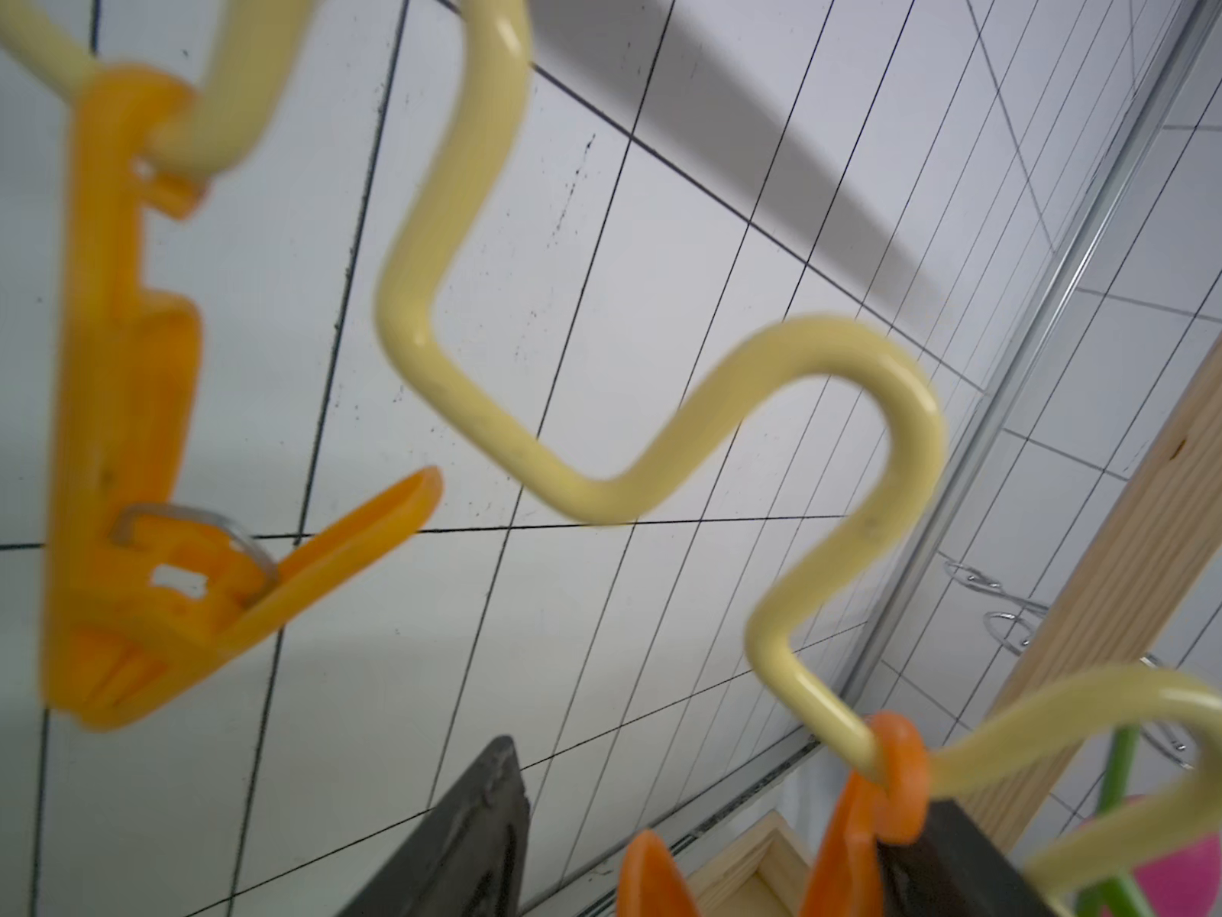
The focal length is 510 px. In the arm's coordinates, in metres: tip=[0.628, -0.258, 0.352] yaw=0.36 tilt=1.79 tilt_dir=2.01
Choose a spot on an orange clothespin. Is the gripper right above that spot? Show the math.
Orange clothespin: at (878, 813)
Spot straight below the gripper: (651, 827)
Offset right in the picture ~ 0.019 m
Offset up in the picture ~ -0.025 m (measured parallel to the ground, though from here the point appears above the landing spot)
Picture right, in the arm's axes = (cos(yaw), sin(yaw)) = (cos(0.36), sin(0.36)) = (0.936, 0.352)
Picture up, in the arm's axes = (-sin(yaw), cos(yaw)) = (-0.352, 0.936)
Move = offset right * picture right + offset up * picture up = 0.019 * (0.936, 0.352) + (-0.025) * (-0.352, 0.936) = (0.027, -0.017) m
Goal = tip + move = (0.628, -0.258) + (0.027, -0.017) = (0.655, -0.275) m
Length of the move = sqrt(0.027**2 + (-0.017)**2) = 0.032 m
Lined up (within 0.02 m)? 0.032 >= 0.02, so no
